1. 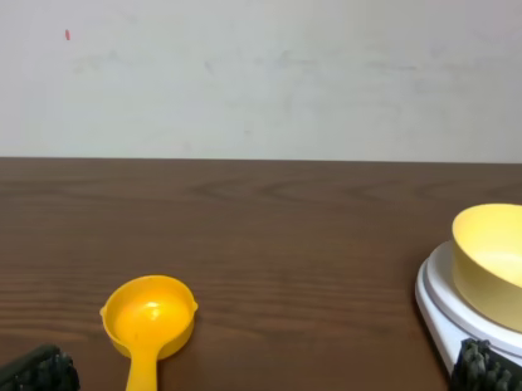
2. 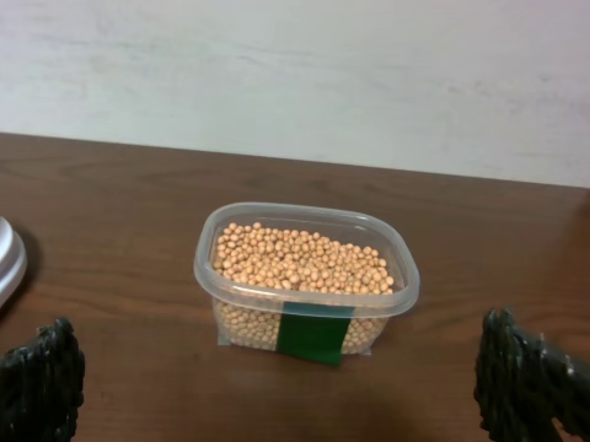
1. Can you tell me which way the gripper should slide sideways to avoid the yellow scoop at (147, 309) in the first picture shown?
Right.
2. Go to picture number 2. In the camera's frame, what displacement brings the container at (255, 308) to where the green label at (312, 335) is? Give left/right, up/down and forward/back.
0.040 m to the right, 0.023 m down, 0.016 m forward.
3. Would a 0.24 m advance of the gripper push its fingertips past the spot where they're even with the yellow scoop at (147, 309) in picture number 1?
Yes.
